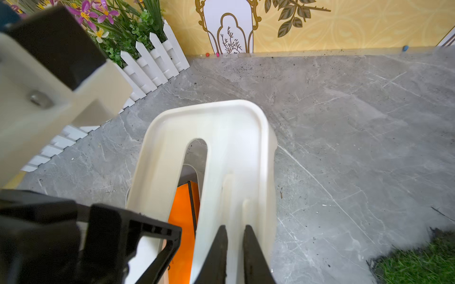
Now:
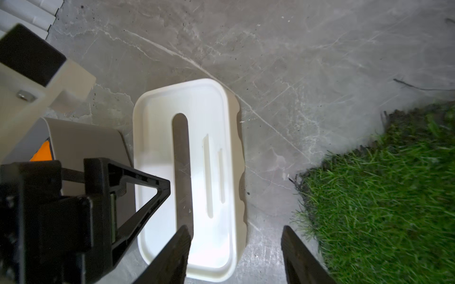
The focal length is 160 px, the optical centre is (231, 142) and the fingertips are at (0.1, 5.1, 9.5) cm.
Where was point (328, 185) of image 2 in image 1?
[398, 273]
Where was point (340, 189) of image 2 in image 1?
[409, 278]
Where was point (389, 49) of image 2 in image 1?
[425, 187]
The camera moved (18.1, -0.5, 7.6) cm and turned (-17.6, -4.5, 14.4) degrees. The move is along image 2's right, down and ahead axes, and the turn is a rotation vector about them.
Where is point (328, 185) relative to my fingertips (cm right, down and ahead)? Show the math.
Same point in image 1: (398, 273)
Lens distortion: small
Without the rotation = (398, 273) rotated by (17.6, 4.5, -14.4) degrees = (419, 173)
Disparity in x = 419 - 328 = 91 px
Pixels from centre = 419 - 231 = 188 px
Depth = (focal length * move right - pixels from centre * move ahead) / disparity = (160 * 18.1 - 188 * 7.6) / 91 = (2896 - 1428.8) / 91 = 1467.2 / 91 = 16.1 cm
Right of the camera ≈ 9.6 cm
Down from the camera ≈ 4.1 cm
Offset = (right, down, depth) - fingertips = (9.6, 4.1, 16.1) - (0.1, 5.1, 9.5) = (9.5, -1.0, 6.6) cm
Is that point where the fingertips would close? no
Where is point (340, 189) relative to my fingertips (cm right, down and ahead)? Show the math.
Same point in image 1: (409, 278)
Lens distortion: small
Without the rotation = (409, 278) rotated by (17.6, 4.5, -14.4) degrees = (430, 174)
Disparity in x = 430 - 340 = 90 px
Pixels from centre = 430 - 231 = 199 px
Depth = (focal length * move right - pixels from centre * move ahead) / disparity = (160 * 18.1 - 199 * 7.6) / 90 = (2896 - 1512.4) / 90 = 1383.6 / 90 = 15.4 cm
Right of the camera ≈ 10.5 cm
Down from the camera ≈ 4.2 cm
Offset = (right, down, depth) - fingertips = (10.5, 4.2, 15.4) - (0.1, 5.1, 9.5) = (10.4, -0.9, 5.9) cm
Is that point where the fingertips would close? no
